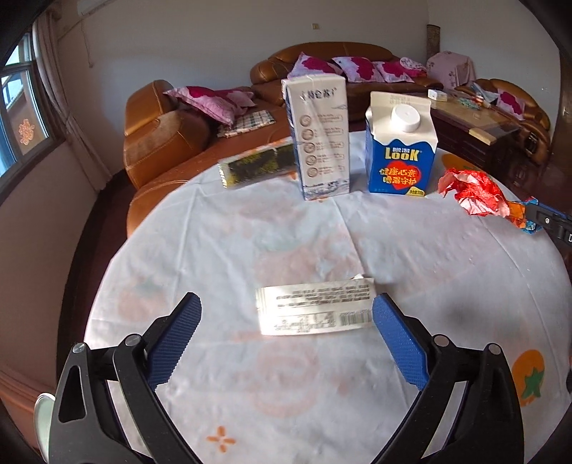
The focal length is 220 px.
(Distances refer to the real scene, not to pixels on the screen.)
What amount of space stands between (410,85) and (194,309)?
2.738 m

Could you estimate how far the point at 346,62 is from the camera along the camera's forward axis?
5.881ft

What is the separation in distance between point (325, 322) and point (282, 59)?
2.513m

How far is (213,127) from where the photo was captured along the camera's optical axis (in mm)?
1166

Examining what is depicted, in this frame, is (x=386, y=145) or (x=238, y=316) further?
(x=386, y=145)

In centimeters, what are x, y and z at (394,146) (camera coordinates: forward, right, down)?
(19.5, 11.2, -9.1)

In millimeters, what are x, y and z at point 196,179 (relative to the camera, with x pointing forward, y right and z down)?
(304, -134, -82)

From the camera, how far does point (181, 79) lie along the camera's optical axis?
1.718m

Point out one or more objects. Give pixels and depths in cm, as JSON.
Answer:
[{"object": "blue carton", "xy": [400, 150], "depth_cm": 19.7}, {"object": "tall white carton", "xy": [318, 136], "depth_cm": 19.6}, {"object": "flat printed packet", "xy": [315, 309], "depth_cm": 14.3}, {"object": "dark snack packet", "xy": [257, 166], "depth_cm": 27.9}]

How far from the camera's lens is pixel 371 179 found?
23.2 cm

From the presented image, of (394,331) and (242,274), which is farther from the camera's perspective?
(242,274)

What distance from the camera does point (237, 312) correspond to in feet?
0.552

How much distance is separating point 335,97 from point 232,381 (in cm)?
24.7

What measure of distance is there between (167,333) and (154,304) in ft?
0.432

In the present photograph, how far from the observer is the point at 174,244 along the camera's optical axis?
0.225 meters

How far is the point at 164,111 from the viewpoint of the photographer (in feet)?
3.040

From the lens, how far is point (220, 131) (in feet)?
3.724

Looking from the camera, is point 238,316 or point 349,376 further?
point 238,316
